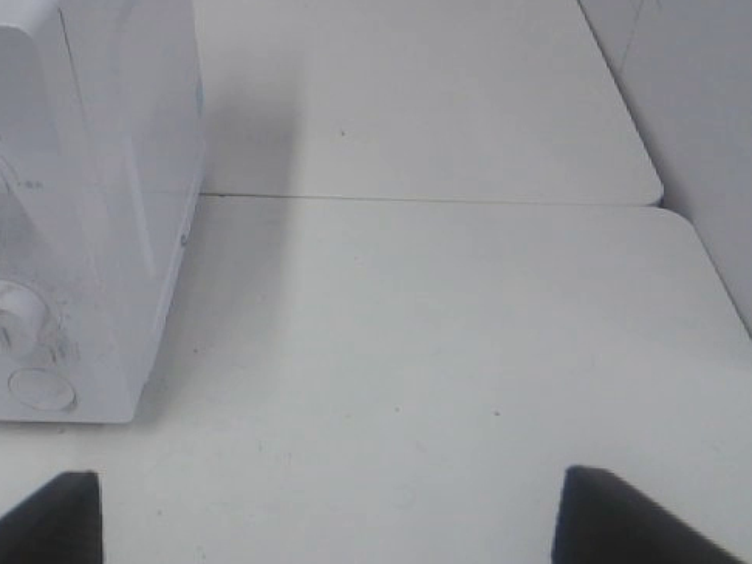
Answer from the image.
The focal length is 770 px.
**how far ahead of the gripper tips is the microwave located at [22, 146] along its axis**
Something like 22.4 cm.

**What planar move lines the claw up with the microwave, no forward motion?**
You'd go 12.1 cm left and 2.7 cm up.

